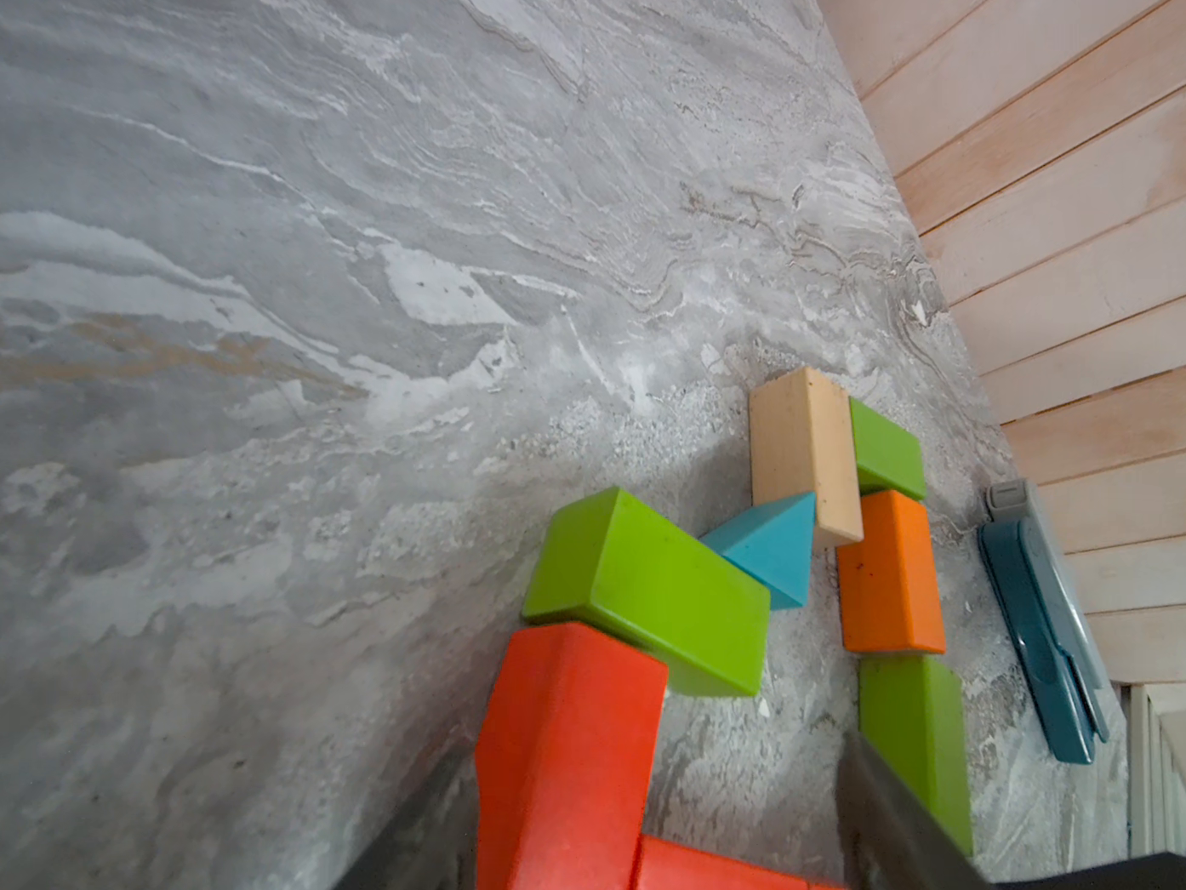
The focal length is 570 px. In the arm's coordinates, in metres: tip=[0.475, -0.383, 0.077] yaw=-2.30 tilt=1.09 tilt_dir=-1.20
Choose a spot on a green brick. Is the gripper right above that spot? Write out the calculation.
Green brick: pixel (630, 576)
Where the gripper would land: (570, 755)
Gap right in the image ≈ 0.012 m
Gap up in the image ≈ 0.035 m
Image right, in the arm's axes = (cos(yaw), sin(yaw)) = (cos(-2.30), sin(-2.30)) = (-0.666, -0.746)
Image up, in the arm's axes = (-sin(yaw), cos(yaw)) = (0.746, -0.666)
Move = gap right × image right + gap up × image up = 0.012 × (-0.666, -0.746) + 0.035 × (0.746, -0.666) = (0.018, -0.032) m
Target = tip + move = (0.475, -0.383) + (0.018, -0.032) = (0.493, -0.415) m
Distance to move = √(0.018² + (-0.032)²) = 0.037 m
Lined up (within 0.02 m)? 0.037 ≥ 0.02, so no
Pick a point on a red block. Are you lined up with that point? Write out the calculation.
Red block: pixel (573, 717)
Where the gripper would land: (570, 755)
Gap right in the image ≈ 0.000 m
Gap up in the image ≈ 0.006 m
Image right, in the arm's axes = (cos(yaw), sin(yaw)) = (cos(-2.30), sin(-2.30)) = (-0.666, -0.746)
Image up, in the arm's axes = (-sin(yaw), cos(yaw)) = (0.746, -0.666)
Move = gap right × image right + gap up × image up = 0.000 × (-0.666, -0.746) + 0.006 × (0.746, -0.666) = (0.004, -0.004) m
Target = tip + move = (0.475, -0.383) + (0.004, -0.004) = (0.479, -0.387) m
Distance to move = √(0.004² + (-0.004)²) = 0.006 m
Lined up (within 0.02 m)? 0.006 < 0.02, so yes
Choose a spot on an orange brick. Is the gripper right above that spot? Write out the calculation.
Orange brick: pixel (885, 568)
Where the gripper would land: (570, 755)
Gap right in the image ≈ 0.153 m
Gap up in the image ≈ 0.059 m
Image right, in the arm's axes = (cos(yaw), sin(yaw)) = (cos(-2.30), sin(-2.30)) = (-0.666, -0.746)
Image up, in the arm's axes = (-sin(yaw), cos(yaw)) = (0.746, -0.666)
Move = gap right × image right + gap up × image up = 0.153 × (-0.666, -0.746) + 0.059 × (0.746, -0.666) = (-0.058, -0.153) m
Target = tip + move = (0.475, -0.383) + (-0.058, -0.153) = (0.417, -0.536) m
Distance to move = √((-0.058)² + (-0.153)²) = 0.164 m
Lined up (within 0.02 m)? 0.164 ≥ 0.02, so no
